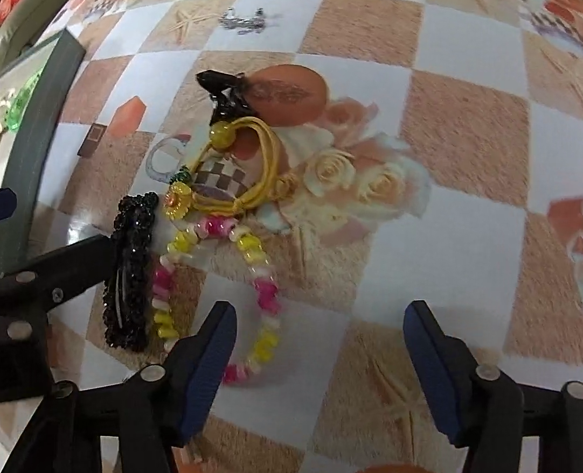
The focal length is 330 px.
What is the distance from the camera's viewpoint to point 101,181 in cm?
18.0

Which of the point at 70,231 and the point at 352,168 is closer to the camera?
the point at 352,168

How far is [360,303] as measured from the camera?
130mm

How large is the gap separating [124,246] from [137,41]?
175mm

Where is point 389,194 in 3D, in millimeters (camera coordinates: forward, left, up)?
(138, -42, 18)

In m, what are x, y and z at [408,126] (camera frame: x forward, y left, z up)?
(0.143, -0.055, 0.052)

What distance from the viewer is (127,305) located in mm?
147

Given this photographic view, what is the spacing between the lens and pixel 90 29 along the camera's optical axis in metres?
0.247

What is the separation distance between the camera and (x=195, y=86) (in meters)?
0.180

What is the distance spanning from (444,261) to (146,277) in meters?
0.138

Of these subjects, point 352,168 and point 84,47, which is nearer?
point 352,168

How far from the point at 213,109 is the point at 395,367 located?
147mm

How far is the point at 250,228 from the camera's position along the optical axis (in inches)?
5.83

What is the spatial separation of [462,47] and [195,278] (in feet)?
0.619

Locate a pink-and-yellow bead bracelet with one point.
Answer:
(252,288)

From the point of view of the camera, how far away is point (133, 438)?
5.3 centimetres

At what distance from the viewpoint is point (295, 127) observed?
0.156 m

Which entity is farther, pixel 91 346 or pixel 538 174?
pixel 91 346
